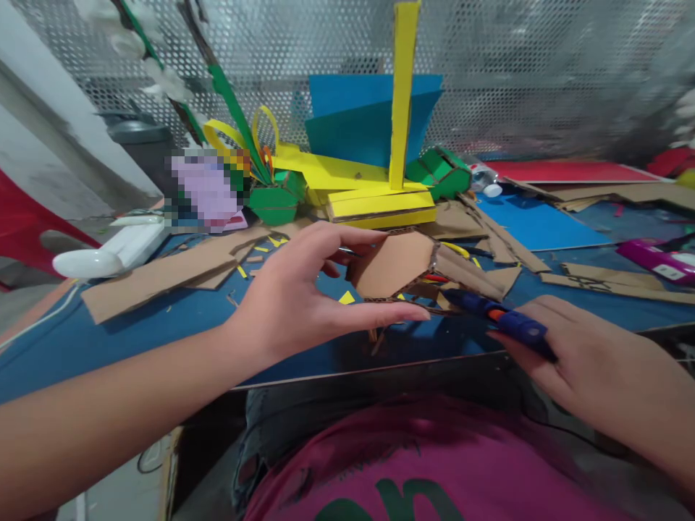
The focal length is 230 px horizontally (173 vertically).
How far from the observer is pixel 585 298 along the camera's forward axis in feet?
0.955

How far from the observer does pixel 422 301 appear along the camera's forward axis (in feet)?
0.952

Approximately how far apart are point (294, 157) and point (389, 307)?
496mm

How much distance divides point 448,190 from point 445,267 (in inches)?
17.58

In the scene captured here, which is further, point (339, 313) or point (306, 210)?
point (306, 210)

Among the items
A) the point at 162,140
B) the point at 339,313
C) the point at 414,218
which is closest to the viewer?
the point at 339,313

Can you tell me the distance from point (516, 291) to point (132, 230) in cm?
60.7

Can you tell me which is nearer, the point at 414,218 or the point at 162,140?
the point at 414,218

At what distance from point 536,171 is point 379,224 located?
0.529 metres

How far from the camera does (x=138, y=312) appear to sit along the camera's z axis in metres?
0.285

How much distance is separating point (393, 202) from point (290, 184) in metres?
0.184

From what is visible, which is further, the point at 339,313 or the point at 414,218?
the point at 414,218

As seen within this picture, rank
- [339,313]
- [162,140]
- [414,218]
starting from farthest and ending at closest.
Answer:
[162,140] → [414,218] → [339,313]

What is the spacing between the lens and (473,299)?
215mm

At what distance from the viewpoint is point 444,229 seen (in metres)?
0.410

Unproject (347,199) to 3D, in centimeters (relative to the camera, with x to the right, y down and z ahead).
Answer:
(0.1, -12.9, 37.5)

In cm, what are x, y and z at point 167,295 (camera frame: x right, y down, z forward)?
(-23.7, 6.2, 30.6)

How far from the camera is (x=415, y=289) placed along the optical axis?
0.897ft

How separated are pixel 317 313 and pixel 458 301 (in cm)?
16.2

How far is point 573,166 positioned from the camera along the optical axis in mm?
617

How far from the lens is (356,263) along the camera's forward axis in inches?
7.40

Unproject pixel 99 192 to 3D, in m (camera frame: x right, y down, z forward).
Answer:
(-1.825, -0.659, 1.734)

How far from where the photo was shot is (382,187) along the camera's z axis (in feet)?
1.324
